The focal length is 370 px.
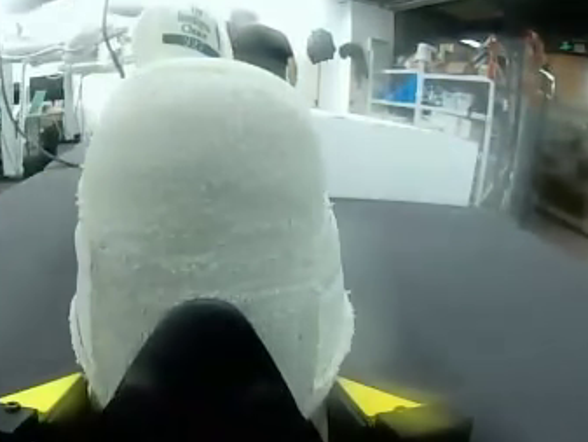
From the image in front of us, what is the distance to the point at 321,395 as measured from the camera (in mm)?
98

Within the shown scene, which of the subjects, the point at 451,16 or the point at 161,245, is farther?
the point at 451,16

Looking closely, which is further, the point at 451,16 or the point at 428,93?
the point at 451,16

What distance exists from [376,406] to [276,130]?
76 millimetres

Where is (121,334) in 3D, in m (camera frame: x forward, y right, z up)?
(0.075, -0.039, -0.026)

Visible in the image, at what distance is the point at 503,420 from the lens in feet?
0.435

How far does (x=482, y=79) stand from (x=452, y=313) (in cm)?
354.6

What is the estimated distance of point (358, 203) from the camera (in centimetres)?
44.8

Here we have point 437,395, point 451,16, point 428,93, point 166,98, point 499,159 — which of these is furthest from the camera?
point 451,16

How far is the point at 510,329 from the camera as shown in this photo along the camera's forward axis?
0.208 metres

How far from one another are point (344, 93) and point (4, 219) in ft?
16.440

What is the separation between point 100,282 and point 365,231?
0.298 metres

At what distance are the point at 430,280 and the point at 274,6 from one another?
4882 millimetres

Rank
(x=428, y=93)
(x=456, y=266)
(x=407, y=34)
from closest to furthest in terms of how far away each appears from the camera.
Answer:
(x=456, y=266) < (x=428, y=93) < (x=407, y=34)

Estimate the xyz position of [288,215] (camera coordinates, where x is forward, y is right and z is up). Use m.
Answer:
(0.083, -0.001, 0.001)

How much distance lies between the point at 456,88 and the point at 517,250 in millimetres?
3642

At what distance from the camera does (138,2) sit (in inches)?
51.68

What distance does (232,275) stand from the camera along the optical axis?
0.254 feet

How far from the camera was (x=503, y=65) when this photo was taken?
2.780 meters

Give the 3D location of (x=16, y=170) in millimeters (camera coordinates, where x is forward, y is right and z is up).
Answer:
(1689, -1583, 336)

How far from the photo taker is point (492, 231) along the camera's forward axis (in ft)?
1.379

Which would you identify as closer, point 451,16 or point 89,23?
point 89,23

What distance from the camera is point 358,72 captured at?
4.830 m
